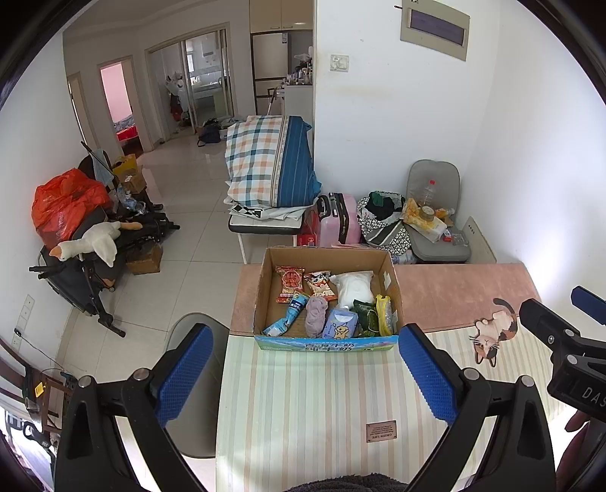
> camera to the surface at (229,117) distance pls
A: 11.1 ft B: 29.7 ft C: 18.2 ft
A
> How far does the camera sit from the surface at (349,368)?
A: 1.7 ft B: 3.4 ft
A
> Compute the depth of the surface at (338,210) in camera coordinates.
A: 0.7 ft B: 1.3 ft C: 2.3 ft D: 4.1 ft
D
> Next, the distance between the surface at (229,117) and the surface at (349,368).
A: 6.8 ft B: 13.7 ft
B
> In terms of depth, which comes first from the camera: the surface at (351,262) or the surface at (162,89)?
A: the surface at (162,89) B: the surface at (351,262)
B
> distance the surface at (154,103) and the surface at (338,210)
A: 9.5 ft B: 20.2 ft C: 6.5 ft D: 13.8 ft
D
